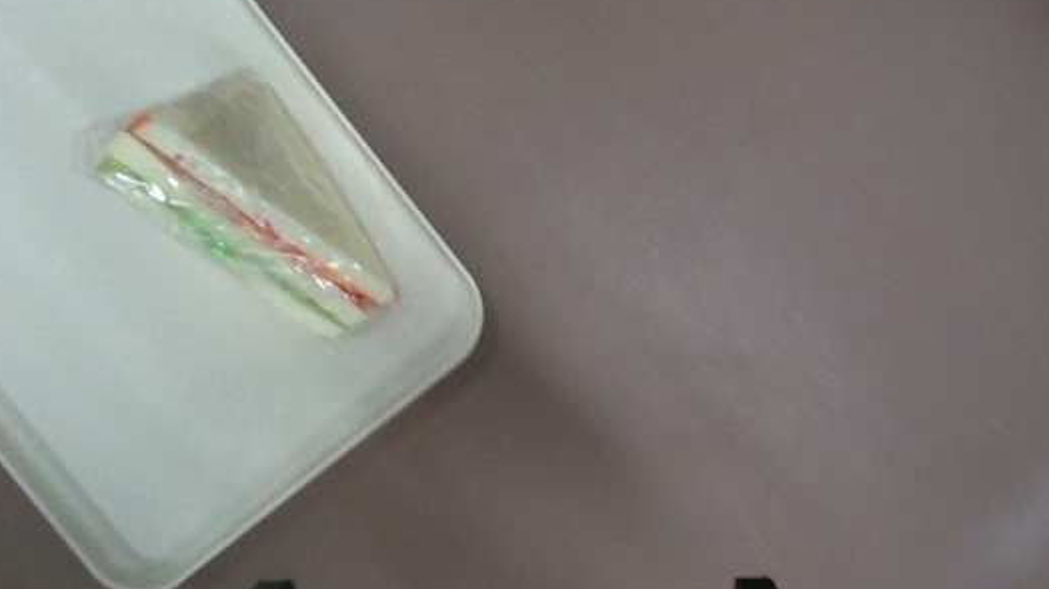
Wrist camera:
The true length of the sandwich seen at (243, 203), not its pixel size, is 145 mm.
The z-distance from the camera to the tray seen at (43, 383) is 427 mm.
